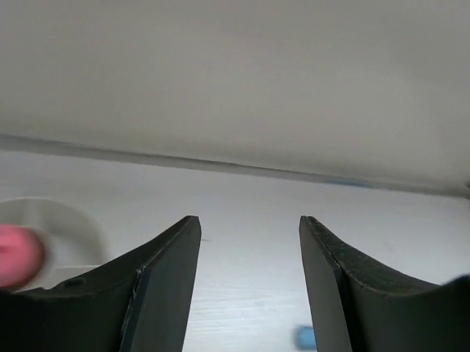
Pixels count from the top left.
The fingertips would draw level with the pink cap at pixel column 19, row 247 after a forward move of 3.5 centimetres.
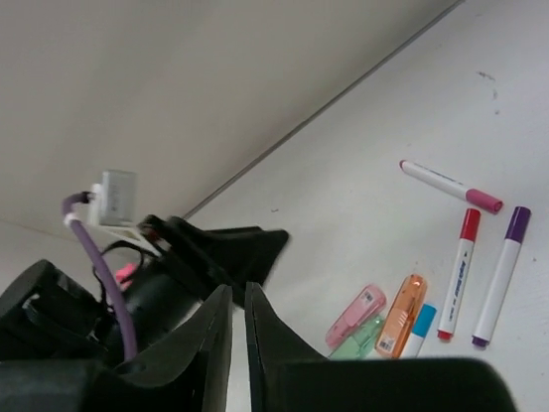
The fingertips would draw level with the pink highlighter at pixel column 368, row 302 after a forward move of 13.5 centimetres.
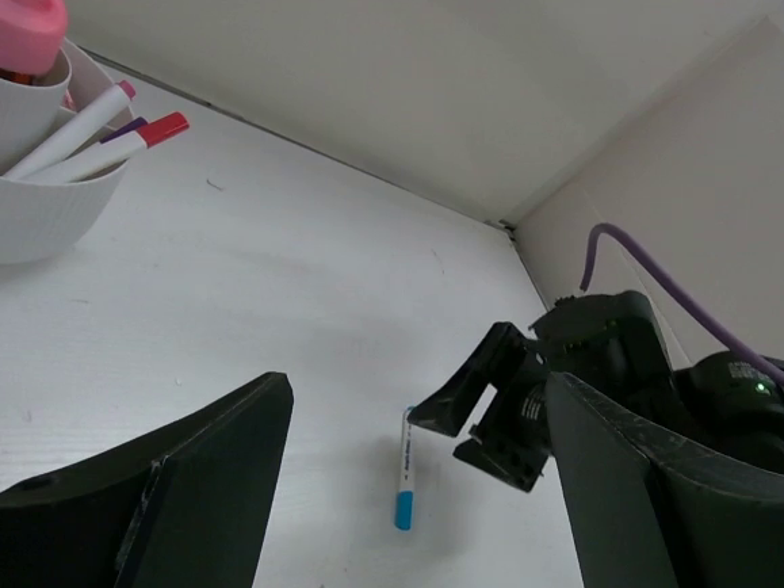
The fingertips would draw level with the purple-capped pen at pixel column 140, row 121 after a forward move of 22.3 centimetres.
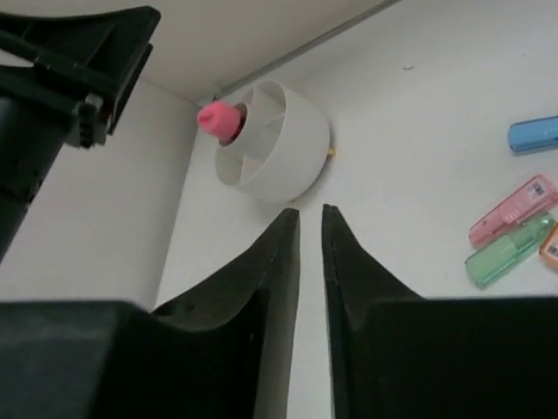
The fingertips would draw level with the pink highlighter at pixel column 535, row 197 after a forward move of 14.3 centimetres.
